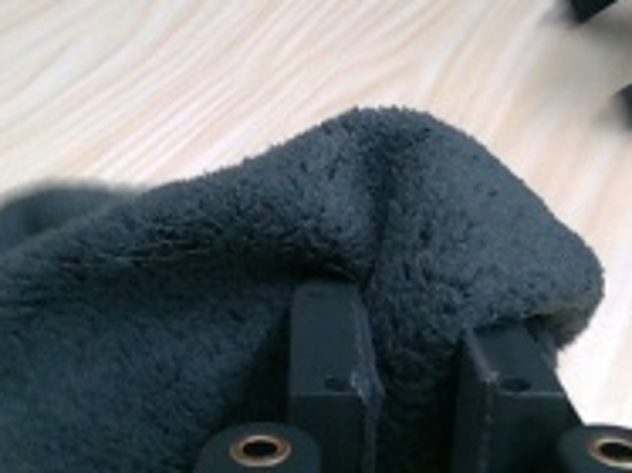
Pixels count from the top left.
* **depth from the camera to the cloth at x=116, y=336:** 3.9 inches.
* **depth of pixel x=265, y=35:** 14.5 inches.
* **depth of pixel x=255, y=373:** 3.8 inches.
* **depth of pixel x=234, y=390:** 3.7 inches.
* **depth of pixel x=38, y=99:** 12.4 inches.
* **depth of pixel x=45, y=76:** 12.8 inches.
